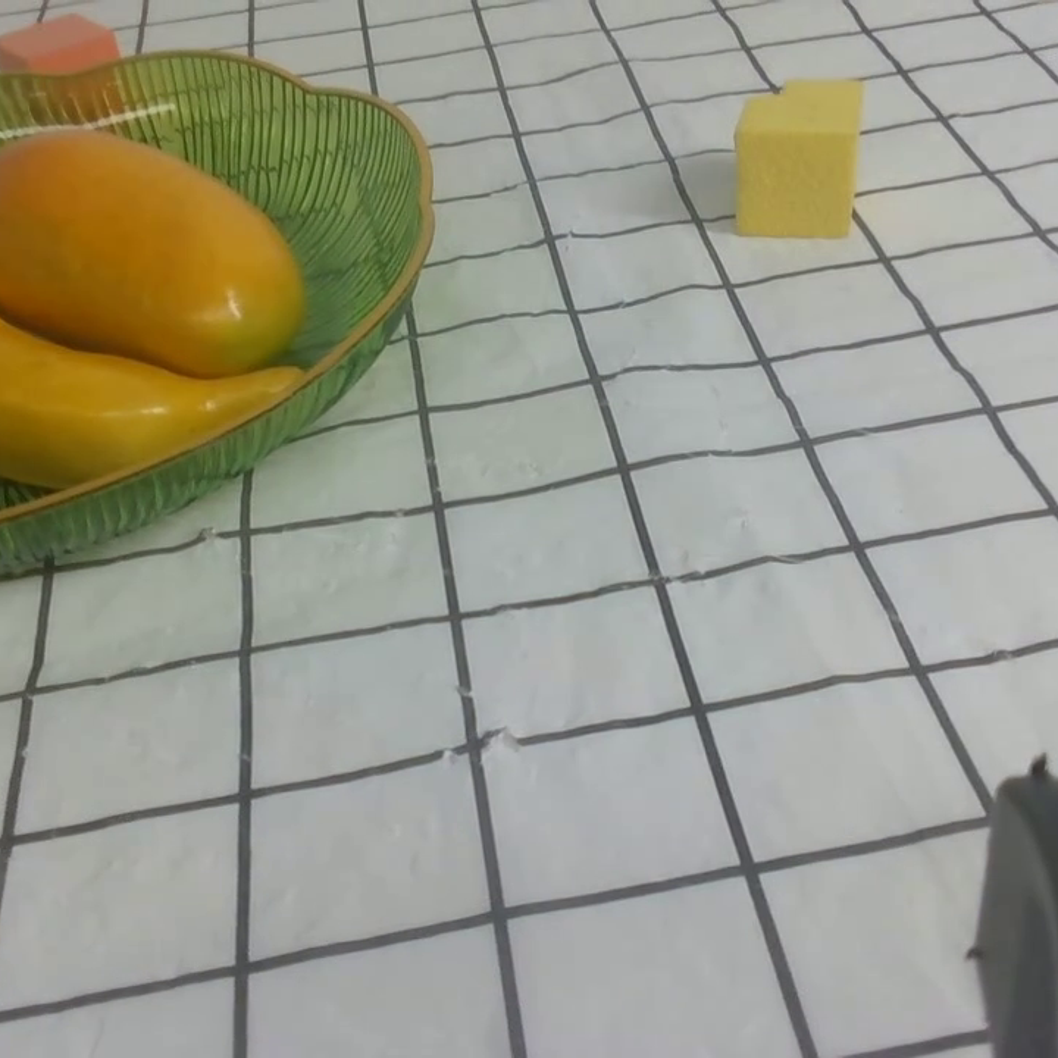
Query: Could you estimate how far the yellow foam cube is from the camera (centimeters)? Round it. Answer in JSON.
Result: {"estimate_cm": 40}
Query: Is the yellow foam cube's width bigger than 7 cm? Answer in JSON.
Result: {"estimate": false}
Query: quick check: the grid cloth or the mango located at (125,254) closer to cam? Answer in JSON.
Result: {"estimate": "grid cloth"}
